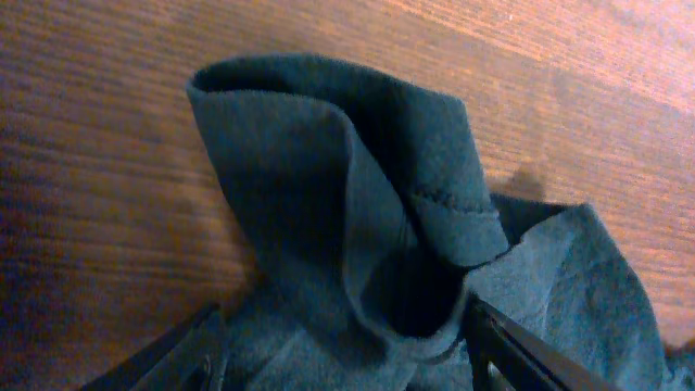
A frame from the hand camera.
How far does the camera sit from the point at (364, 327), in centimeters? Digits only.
10.5
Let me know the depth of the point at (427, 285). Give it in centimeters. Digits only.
11.2
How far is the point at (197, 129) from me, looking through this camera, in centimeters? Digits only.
10.6
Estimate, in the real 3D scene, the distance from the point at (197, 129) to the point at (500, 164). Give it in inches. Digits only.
4.4
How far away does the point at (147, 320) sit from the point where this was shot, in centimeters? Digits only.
9.6
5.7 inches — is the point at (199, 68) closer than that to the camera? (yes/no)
Yes
